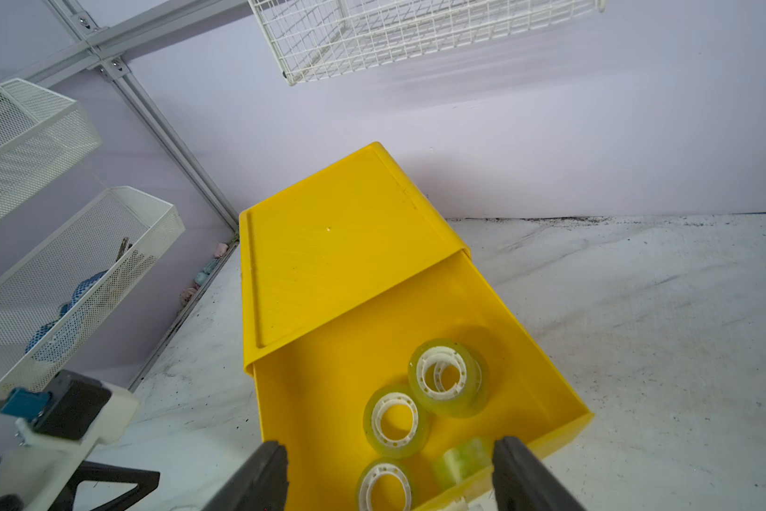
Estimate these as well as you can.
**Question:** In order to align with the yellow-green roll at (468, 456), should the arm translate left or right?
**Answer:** For the yellow-green roll at (468, 456), it's right.

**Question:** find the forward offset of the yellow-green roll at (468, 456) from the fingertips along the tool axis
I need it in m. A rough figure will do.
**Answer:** About 0.06 m, forward only.

